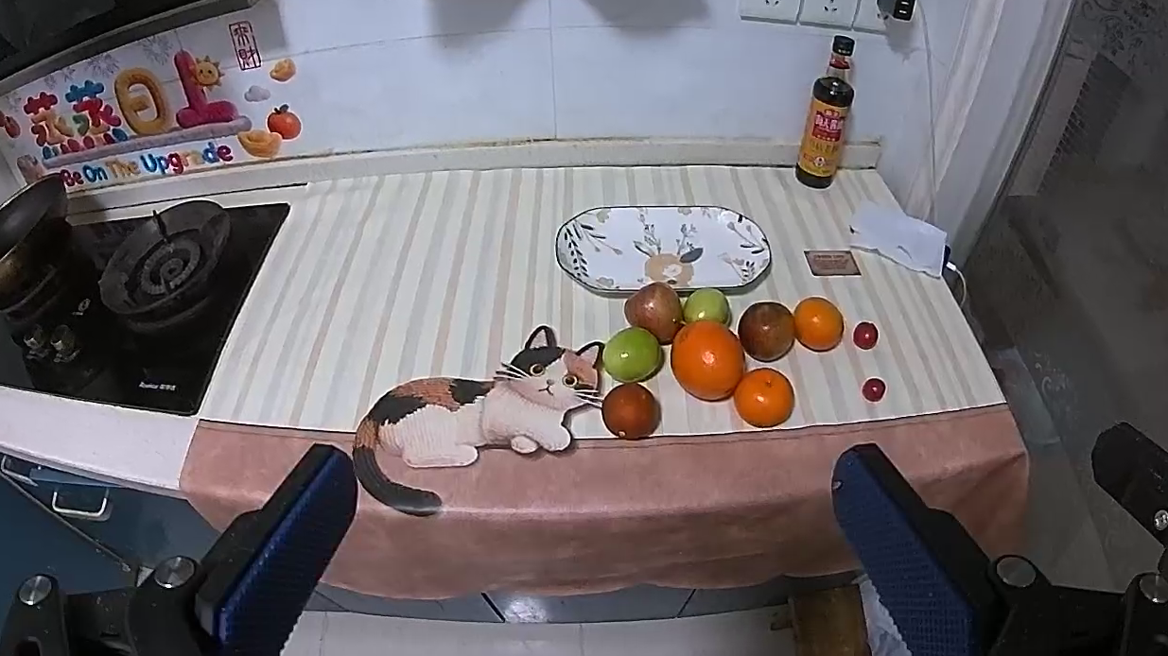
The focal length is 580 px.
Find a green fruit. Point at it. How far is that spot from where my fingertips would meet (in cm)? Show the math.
Where the fingertips would meet: pixel (592, 431), depth: about 13.1 cm
Green fruit: pixel (633, 354), depth: about 59.0 cm
Ahead = object depth - fingertip depth = 59.0 - 13.1 = 45.9 cm
Right of the fingertips: about 4.1 cm
Down from the fingertips: about 4.2 cm
Distance = sqrt(ahead^2 + right^2 + down^2) = sqrt(45.9^2 + 4.1^2 + 4.2^2) = 46.3 cm
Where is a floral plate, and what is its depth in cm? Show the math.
Position in the image: (606, 248)
Opposite edges: (555, 250), (770, 250)
Span in pixels = 770 - 555 = 215 px
True span: about 27.6 cm
Distance = focal length * true span / span in pixels = 580 * 27.6 / 215 = 74.5 cm
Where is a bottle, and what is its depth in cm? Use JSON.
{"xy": [832, 98], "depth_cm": 75.2}
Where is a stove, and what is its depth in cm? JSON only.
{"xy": [128, 320], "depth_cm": 64.8}
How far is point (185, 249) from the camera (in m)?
0.73
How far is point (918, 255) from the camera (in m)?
0.73
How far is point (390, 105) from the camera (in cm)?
80.9
